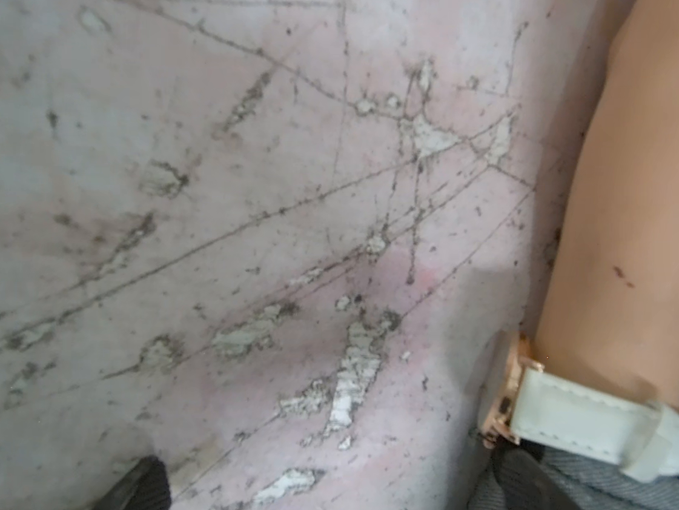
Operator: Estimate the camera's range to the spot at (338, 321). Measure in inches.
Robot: 4.3 inches.
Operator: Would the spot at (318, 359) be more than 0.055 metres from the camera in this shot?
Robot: Yep.
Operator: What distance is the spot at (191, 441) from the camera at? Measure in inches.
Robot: 3.9 inches.
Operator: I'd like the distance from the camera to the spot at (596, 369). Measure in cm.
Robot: 11.6 centimetres.
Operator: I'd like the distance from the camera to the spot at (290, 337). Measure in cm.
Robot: 10.5 centimetres.
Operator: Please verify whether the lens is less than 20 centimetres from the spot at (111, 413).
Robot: Yep.
